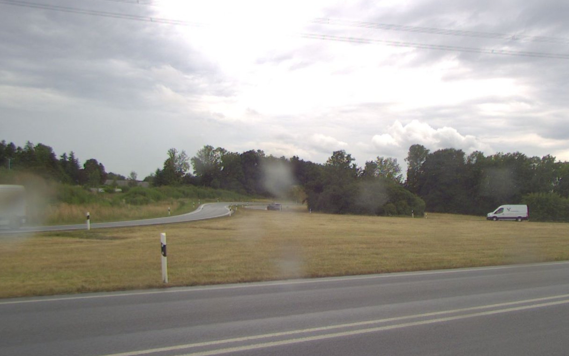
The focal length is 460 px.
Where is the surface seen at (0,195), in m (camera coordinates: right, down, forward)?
(-16.73, 1.04, 27.98)

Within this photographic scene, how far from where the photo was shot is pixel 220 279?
987 cm

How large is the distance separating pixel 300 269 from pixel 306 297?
4.57 m

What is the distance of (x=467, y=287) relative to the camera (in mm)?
9189

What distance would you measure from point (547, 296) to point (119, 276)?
29.2 feet

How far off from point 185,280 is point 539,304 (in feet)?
22.1

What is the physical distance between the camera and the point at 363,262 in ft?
46.3

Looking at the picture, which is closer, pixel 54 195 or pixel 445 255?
pixel 445 255

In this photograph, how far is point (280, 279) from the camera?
1017 centimetres

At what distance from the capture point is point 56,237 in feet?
72.4

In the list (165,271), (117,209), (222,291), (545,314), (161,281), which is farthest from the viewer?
(117,209)

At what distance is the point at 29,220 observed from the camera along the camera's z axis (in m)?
29.6

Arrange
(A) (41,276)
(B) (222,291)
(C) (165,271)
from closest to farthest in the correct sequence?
(B) (222,291)
(A) (41,276)
(C) (165,271)

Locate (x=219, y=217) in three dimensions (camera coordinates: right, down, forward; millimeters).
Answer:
(-6410, 3769, 45647)

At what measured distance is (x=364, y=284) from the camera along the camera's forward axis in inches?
370

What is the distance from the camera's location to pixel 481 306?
7.35 meters

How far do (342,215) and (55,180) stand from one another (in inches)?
1250

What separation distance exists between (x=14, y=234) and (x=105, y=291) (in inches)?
663

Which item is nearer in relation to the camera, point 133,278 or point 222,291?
point 222,291

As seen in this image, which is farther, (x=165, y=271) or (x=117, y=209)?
(x=117, y=209)

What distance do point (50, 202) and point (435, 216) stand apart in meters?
42.7

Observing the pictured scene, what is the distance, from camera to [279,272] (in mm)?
11209

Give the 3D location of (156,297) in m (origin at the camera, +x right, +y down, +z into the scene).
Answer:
(-2.18, 1.97, 7.86)
